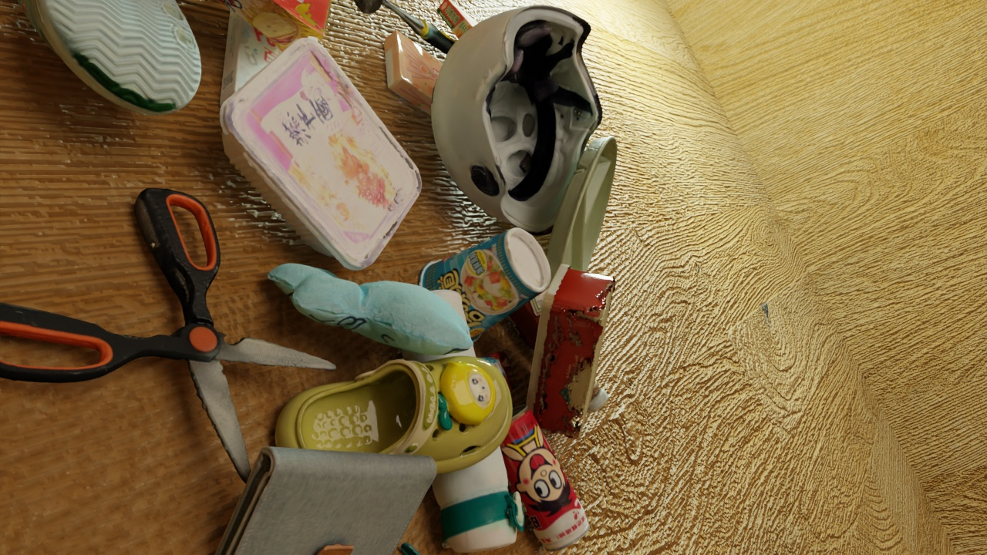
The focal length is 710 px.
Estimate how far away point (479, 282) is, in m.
0.673
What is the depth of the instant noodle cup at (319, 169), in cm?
61.5
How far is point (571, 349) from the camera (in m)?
0.694
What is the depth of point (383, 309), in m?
0.546
